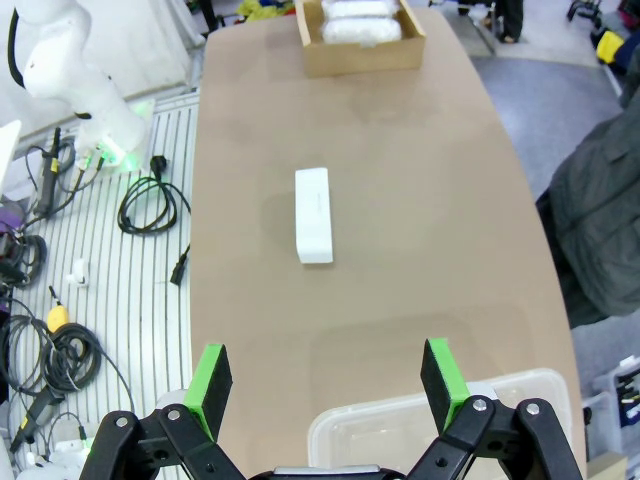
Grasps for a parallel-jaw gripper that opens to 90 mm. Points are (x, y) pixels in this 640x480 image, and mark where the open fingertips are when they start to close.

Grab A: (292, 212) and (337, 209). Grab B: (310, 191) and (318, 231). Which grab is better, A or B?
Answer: A

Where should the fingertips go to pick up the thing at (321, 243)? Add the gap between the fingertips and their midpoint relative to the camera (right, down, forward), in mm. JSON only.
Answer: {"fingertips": [[292, 218], [336, 215]], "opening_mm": 66, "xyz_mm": [-9, -45, 535]}

